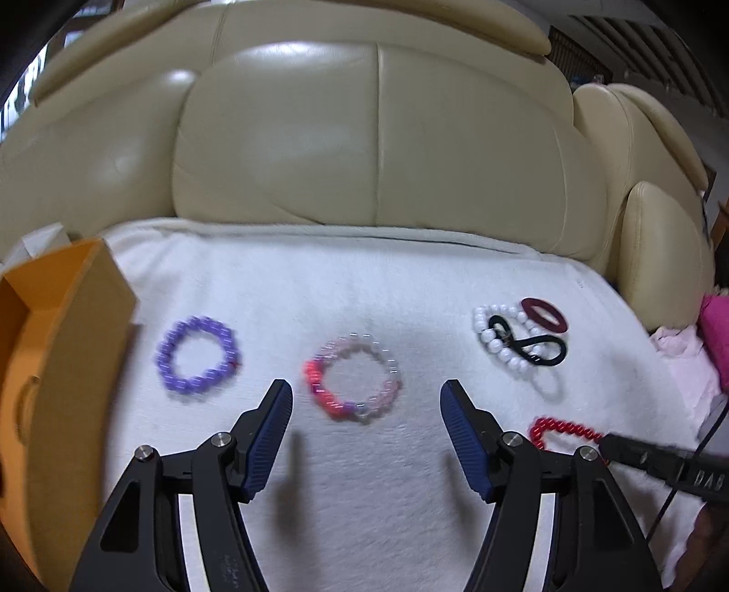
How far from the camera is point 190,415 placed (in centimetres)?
12.2

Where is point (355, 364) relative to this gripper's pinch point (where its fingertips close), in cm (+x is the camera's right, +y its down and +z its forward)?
(-0.4, -0.4, 3.1)

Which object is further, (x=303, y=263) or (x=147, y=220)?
(x=147, y=220)

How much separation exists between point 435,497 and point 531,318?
0.160 m

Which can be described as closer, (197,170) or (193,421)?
(193,421)

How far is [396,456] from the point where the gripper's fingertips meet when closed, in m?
0.041

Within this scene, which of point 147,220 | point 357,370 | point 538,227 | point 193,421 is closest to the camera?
point 193,421

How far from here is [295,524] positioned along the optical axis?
0.096 metres

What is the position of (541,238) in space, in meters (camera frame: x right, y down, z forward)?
(0.239, -0.099, 0.312)

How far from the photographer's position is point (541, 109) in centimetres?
27.1

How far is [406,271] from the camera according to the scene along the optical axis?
0.234m

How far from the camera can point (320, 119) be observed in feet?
0.748

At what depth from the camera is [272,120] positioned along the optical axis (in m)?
0.227

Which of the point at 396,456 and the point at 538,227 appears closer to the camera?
the point at 396,456

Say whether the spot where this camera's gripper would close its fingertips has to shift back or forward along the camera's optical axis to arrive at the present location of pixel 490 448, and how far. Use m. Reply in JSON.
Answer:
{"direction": "back", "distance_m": 0.061}

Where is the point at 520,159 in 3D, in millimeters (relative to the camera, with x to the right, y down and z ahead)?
(192, -188, 267)

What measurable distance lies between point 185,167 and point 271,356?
259mm

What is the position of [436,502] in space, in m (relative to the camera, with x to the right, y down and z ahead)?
(0.035, 0.093, 0.110)

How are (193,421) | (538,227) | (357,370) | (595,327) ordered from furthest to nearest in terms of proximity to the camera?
(538,227) > (595,327) > (357,370) > (193,421)

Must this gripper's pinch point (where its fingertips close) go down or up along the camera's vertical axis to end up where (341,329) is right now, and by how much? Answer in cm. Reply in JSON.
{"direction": "up", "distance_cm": 2.4}

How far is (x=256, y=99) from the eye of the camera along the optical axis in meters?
0.223

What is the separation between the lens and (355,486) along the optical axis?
113 millimetres

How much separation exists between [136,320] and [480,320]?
0.846ft

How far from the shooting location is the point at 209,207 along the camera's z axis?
0.253 meters

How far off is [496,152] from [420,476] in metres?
0.326

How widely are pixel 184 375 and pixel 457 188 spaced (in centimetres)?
29.4

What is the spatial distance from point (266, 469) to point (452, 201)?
0.935 ft
